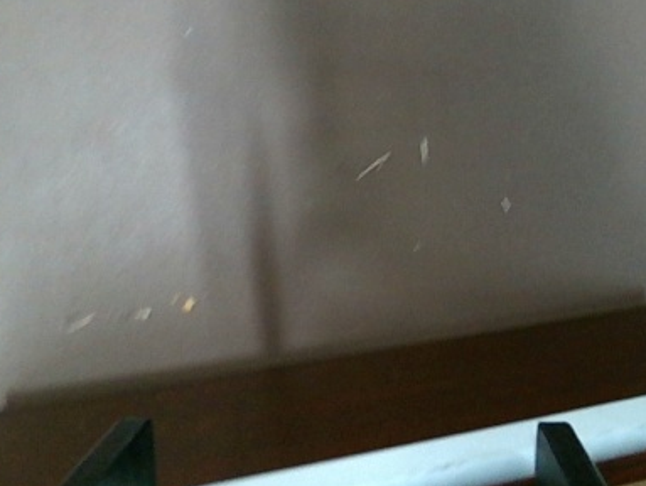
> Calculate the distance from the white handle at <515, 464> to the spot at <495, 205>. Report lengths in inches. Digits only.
6.2
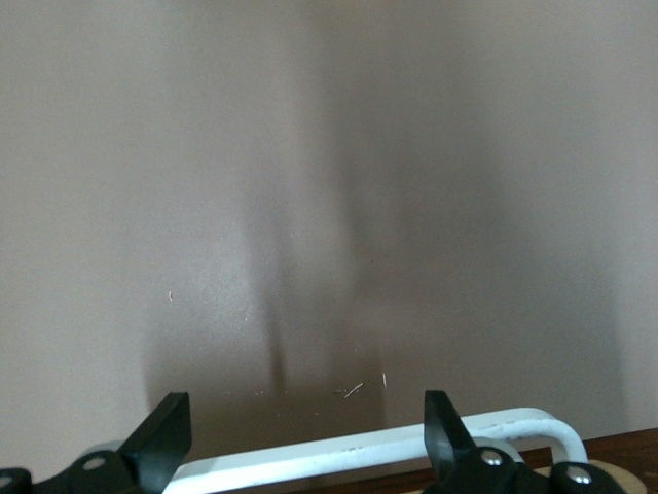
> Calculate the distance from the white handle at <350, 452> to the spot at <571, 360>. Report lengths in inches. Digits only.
9.3
